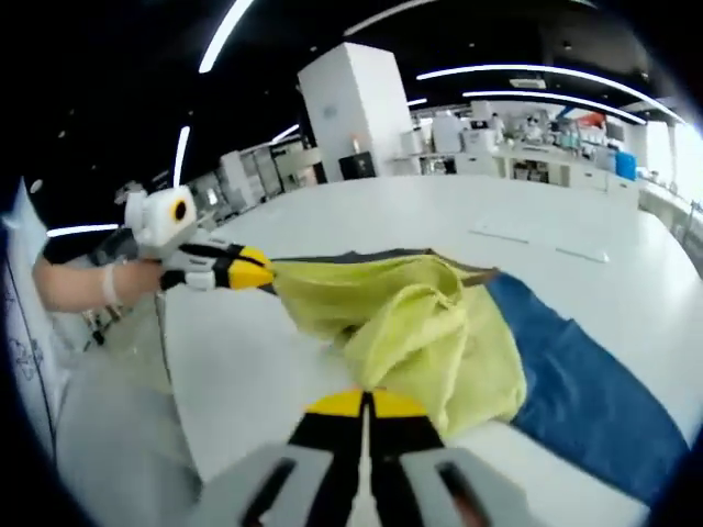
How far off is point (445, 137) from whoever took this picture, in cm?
192.8
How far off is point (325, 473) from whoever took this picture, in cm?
4.8
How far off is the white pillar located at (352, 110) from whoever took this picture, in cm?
222.5
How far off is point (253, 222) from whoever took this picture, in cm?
107.3
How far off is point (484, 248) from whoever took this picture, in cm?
36.2
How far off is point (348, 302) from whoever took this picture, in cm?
22.1
